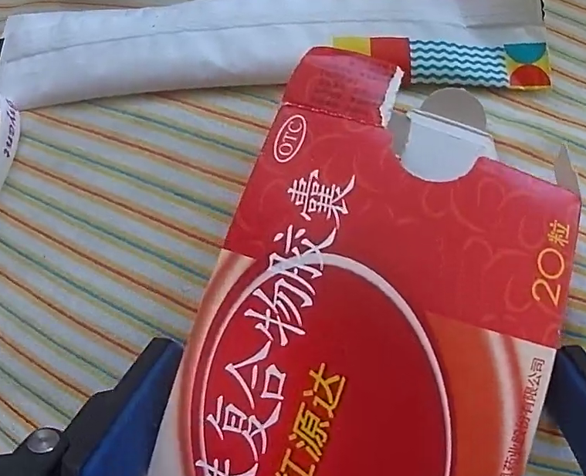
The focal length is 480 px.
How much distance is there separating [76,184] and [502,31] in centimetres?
14.5

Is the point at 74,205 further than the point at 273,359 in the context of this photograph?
Yes

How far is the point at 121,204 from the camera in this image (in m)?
0.14

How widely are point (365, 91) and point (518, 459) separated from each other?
0.09m

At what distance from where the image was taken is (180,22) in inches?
5.61

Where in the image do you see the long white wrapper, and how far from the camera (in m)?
(205,47), 0.139 m

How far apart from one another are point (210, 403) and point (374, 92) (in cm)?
7.9

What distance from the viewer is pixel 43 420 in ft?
0.41

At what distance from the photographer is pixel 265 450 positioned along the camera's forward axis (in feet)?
0.29

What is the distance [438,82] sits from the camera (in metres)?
0.13

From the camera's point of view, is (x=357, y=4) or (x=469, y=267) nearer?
(x=469, y=267)

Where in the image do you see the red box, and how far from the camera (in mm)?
[360, 371], 91 mm

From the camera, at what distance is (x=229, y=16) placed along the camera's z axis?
0.460ft

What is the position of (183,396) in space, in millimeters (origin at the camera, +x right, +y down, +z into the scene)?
(-24, 34, 96)

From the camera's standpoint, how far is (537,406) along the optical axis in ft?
0.28

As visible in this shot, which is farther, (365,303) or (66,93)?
(66,93)

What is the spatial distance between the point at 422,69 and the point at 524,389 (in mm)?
94

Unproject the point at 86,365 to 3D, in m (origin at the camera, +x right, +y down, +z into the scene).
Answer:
(-0.061, 0.038, 0.128)

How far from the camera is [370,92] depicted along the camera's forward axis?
0.352 feet
